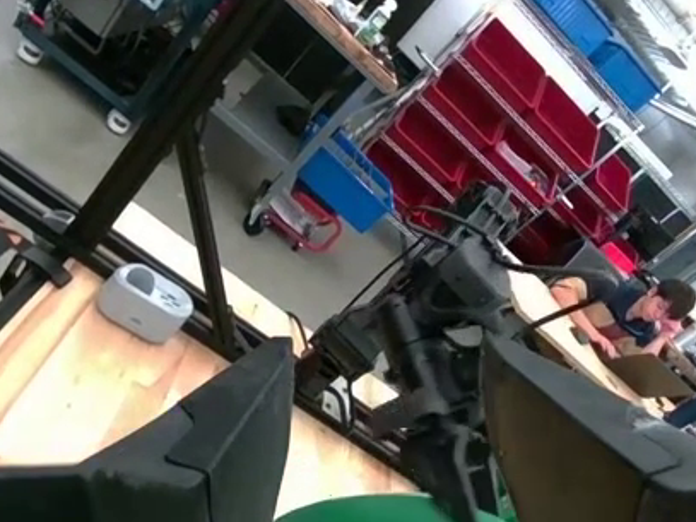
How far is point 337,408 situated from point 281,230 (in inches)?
86.03

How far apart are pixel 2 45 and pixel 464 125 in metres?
2.658

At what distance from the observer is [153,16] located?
2516 millimetres

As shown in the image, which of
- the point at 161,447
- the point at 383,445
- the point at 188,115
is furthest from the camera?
the point at 383,445

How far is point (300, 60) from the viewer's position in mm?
3222

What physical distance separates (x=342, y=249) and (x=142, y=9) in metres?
1.680

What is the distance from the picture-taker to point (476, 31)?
11.357 feet

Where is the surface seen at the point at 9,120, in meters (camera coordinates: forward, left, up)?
(2.010, 1.267, 0.524)

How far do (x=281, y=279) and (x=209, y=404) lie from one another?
8.403 ft

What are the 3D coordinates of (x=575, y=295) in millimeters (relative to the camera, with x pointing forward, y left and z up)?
(2904, -1189, -179)

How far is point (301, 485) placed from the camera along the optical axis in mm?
692

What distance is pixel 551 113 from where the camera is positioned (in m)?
3.678

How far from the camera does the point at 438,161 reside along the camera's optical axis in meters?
3.771

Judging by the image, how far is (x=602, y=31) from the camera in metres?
3.402

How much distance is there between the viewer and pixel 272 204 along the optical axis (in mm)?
2786

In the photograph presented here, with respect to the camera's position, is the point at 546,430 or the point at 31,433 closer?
the point at 546,430

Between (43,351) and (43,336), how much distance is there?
20 mm

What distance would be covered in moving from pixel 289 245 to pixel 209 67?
7.770ft

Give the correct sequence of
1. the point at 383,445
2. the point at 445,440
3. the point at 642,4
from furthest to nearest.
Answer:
the point at 642,4
the point at 383,445
the point at 445,440

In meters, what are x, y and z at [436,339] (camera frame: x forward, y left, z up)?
(0.483, -0.077, -0.069)

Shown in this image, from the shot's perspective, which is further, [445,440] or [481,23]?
[481,23]

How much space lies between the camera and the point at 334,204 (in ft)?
9.289

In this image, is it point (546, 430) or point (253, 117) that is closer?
point (546, 430)
